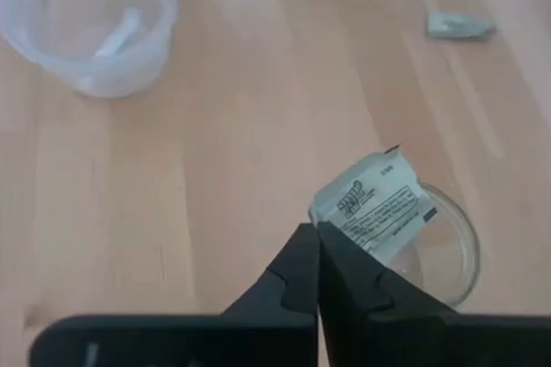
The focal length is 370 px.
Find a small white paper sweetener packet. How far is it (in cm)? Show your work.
Position in the image: (374, 203)
Edges: (343, 173), (411, 239)
Apparent size = √((411 − 343)² + (239 − 173)²) = 95 px
Actual size ≈ 3.2 cm
Distance = focal length × actual size / apparent size = 370 × 3.2 / 95 = 12.5 cm
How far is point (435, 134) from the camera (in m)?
0.274
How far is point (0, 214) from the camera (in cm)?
22.3
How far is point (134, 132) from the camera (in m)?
0.252
